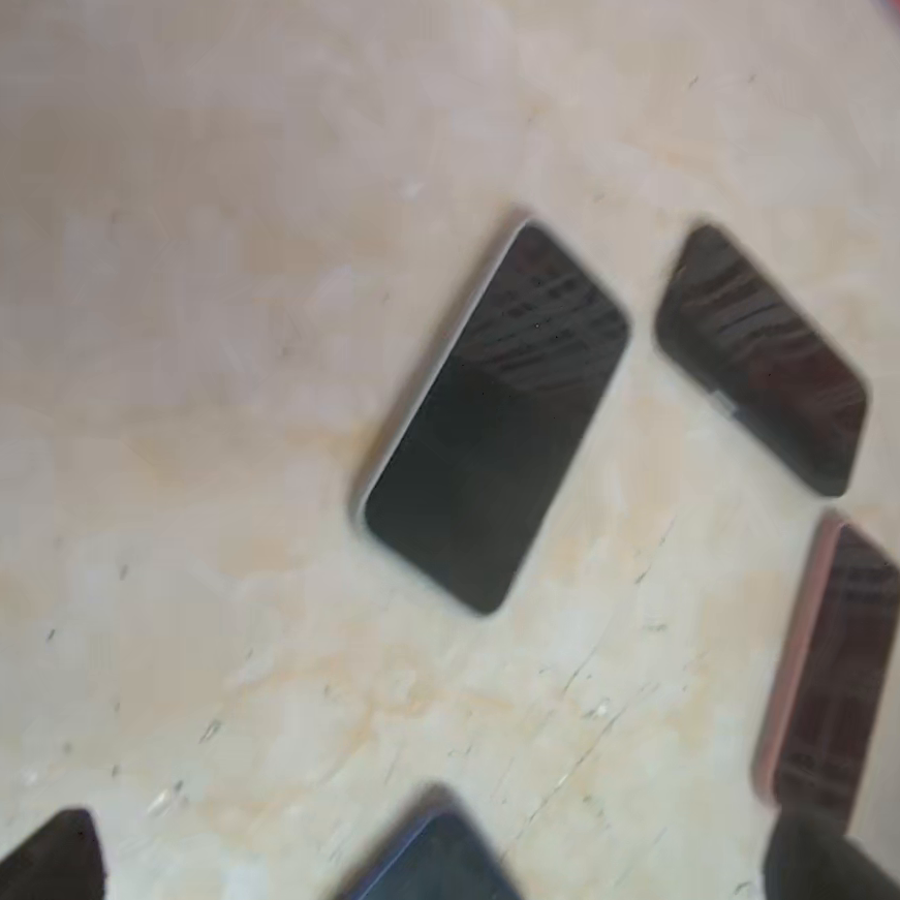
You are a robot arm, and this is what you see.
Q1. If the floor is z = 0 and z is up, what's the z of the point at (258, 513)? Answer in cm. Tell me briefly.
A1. It's 0.0 centimetres up.

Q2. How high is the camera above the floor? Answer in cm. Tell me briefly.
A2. It's 24.1 centimetres up.

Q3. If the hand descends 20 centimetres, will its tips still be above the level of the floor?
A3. no

